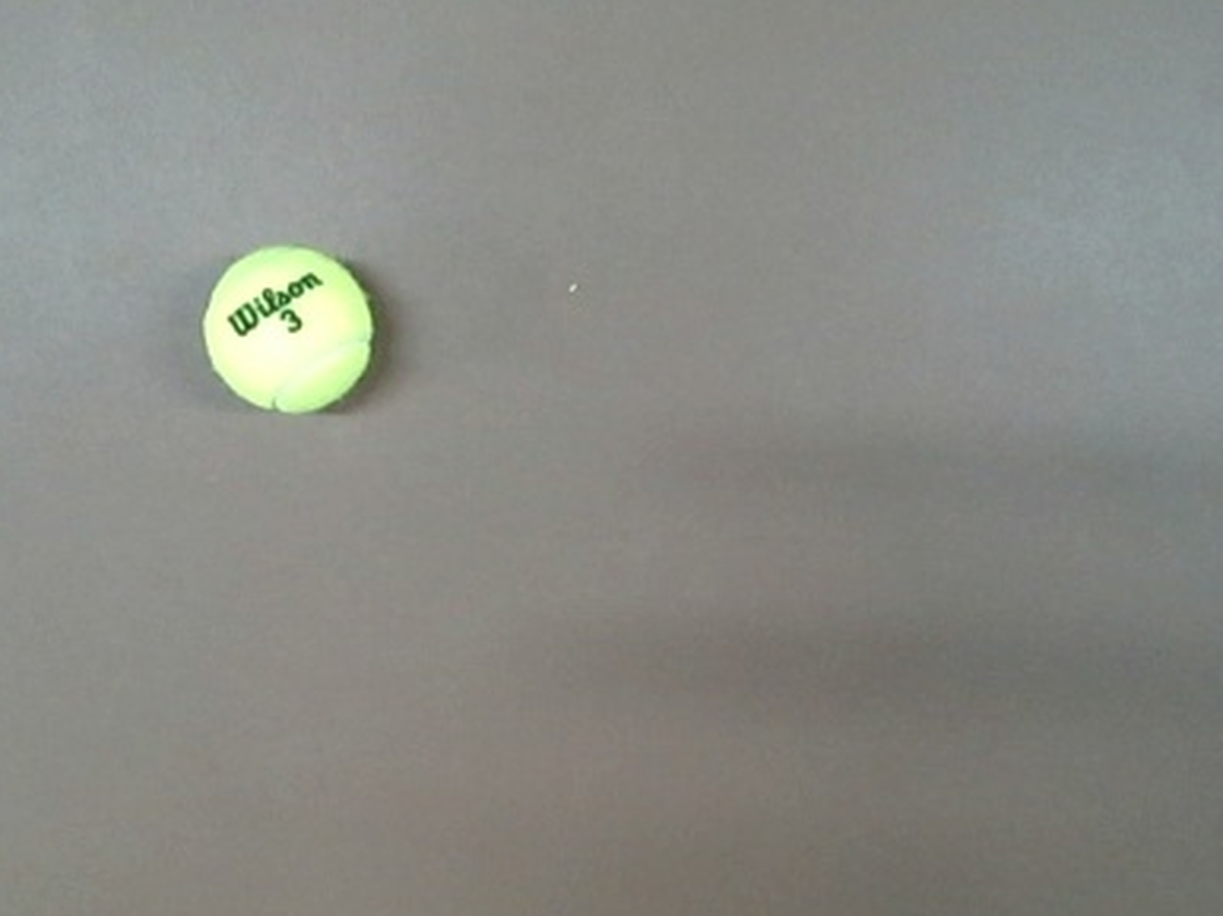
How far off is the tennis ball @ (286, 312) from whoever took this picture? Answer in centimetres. 48.9 cm
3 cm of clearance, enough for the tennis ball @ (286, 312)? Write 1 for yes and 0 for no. 0
